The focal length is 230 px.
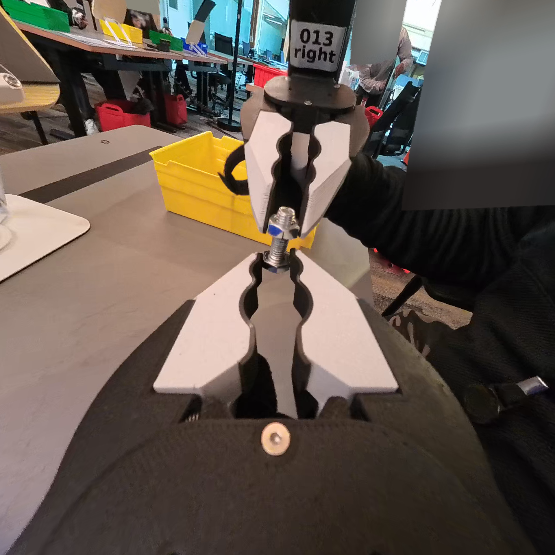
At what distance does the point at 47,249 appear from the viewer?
31.6 cm

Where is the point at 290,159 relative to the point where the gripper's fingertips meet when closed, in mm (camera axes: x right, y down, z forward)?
(11, -85, 47)

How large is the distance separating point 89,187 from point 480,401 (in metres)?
0.649

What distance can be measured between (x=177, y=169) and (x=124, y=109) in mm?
2819

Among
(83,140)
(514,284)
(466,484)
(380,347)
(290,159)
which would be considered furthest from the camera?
(83,140)

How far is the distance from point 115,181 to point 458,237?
24.28 inches

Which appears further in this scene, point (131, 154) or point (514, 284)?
point (131, 154)

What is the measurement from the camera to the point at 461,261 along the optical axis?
0.318m

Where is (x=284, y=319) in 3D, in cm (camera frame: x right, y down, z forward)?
(1.0, 5.8, 32.6)

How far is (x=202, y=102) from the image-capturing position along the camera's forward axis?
147.04 inches

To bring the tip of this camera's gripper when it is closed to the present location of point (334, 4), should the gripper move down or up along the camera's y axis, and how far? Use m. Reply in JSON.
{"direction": "up", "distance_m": 0.162}

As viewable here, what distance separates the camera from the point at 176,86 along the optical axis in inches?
123.07

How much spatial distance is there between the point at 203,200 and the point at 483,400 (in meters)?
0.434

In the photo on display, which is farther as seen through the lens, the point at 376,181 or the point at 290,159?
the point at 376,181

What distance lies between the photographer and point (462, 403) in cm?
20.7

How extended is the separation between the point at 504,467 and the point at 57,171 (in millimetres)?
749

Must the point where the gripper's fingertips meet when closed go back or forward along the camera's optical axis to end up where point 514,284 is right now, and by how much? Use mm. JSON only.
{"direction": "forward", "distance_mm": 84}

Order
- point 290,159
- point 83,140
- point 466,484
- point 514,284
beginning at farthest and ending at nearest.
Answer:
point 83,140, point 514,284, point 290,159, point 466,484

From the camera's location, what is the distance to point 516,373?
0.188 metres

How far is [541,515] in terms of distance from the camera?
0.145 meters

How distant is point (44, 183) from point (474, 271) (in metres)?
0.723

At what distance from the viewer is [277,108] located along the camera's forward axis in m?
0.178

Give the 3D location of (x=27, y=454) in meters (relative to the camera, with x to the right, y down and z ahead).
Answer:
(-0.192, 0.136, 0.179)

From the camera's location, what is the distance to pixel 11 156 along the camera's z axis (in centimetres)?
46.2

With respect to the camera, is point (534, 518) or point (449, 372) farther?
point (449, 372)

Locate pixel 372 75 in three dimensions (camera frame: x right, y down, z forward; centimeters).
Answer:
(82.0, -174.0, 200.4)

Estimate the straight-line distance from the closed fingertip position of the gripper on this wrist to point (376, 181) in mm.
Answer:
193
